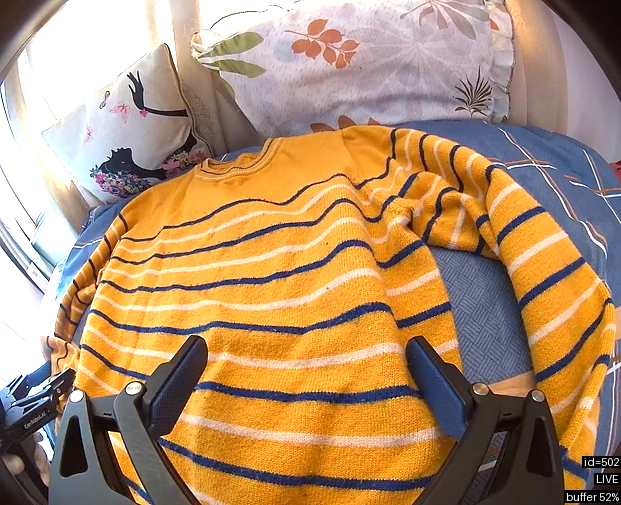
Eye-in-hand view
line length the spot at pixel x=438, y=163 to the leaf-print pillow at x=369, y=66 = 18.3 centimeters
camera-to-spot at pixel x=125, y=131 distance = 25.6 centimeters
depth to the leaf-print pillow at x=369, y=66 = 21.9 centimeters
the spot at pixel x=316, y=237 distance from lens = 16.2 centimeters
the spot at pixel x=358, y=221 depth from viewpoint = 14.5 centimeters
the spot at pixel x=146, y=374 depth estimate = 13.2 centimeters
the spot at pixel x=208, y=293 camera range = 16.6 centimeters
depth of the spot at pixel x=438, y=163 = 16.5 centimeters
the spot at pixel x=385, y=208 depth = 15.0 centimeters
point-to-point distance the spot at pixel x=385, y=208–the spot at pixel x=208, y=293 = 14.0 centimeters
